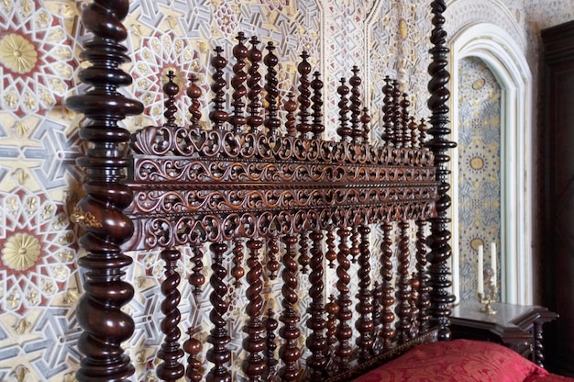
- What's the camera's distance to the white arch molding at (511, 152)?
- Approx. 3.48 meters
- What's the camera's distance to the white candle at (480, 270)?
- Approx. 2.88 meters
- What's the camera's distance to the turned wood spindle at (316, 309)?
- Approx. 2.09 meters
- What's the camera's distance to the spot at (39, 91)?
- Approx. 1.75 meters
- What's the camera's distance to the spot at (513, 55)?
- Approx. 3.41 meters
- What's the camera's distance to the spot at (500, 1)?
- Approx. 3.29 meters
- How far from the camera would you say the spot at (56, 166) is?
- Approx. 1.77 meters
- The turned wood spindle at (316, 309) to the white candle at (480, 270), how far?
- Approx. 1.05 meters
